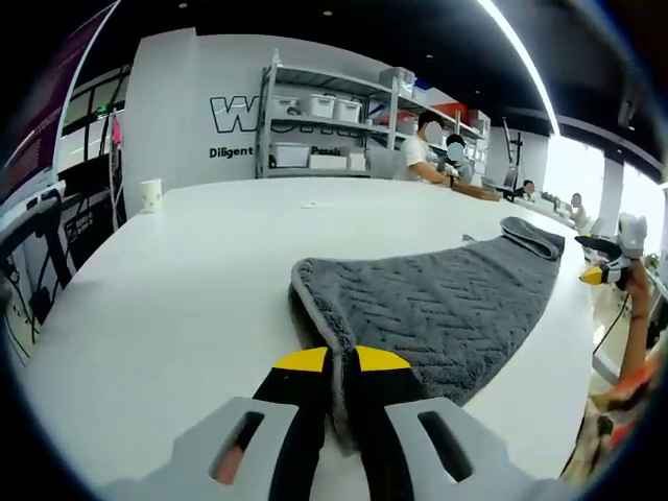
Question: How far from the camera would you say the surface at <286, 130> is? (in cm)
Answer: ~240.9 cm

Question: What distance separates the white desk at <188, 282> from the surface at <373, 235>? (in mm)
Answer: ~276 mm

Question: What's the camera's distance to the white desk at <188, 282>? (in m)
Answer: ~0.192 m

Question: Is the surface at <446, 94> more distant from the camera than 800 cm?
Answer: No

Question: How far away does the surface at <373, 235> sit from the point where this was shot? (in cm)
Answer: ~35.6 cm

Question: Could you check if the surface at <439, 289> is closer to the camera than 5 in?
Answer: No

